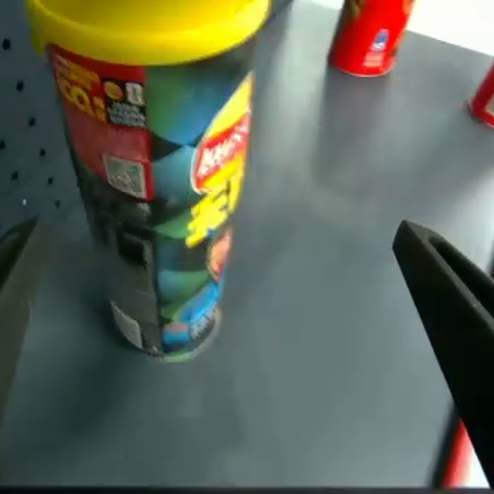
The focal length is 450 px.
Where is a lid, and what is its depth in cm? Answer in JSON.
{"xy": [118, 32], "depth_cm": 11.4}
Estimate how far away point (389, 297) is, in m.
0.31
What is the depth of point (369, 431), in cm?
25.4
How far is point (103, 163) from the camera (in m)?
0.15
